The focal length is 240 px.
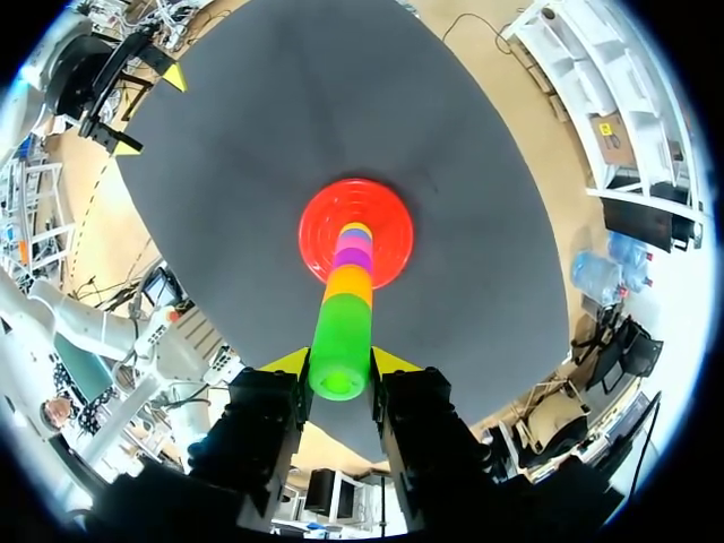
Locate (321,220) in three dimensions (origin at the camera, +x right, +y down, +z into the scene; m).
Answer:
(-0.038, -0.063, 0.339)

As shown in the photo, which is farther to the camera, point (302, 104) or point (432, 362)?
point (432, 362)

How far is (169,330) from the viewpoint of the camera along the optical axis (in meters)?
0.485

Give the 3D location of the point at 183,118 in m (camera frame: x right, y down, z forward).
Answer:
(-0.312, -0.278, 0.311)

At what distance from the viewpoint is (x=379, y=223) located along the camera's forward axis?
33.5 cm

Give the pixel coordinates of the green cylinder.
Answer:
(342, 328)

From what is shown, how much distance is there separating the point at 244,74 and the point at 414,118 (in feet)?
0.986

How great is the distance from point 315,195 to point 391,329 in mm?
262

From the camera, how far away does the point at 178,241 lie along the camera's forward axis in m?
0.384

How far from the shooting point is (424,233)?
35.8 centimetres

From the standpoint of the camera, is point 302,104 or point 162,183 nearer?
point 302,104

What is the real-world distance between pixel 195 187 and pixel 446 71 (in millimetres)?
478

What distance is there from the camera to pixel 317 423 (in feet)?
1.634

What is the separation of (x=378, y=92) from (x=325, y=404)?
616 mm

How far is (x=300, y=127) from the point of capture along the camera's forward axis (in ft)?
1.047

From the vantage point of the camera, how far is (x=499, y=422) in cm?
132.3

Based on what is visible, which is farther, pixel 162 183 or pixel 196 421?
pixel 196 421

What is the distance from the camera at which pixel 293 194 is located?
35.1cm
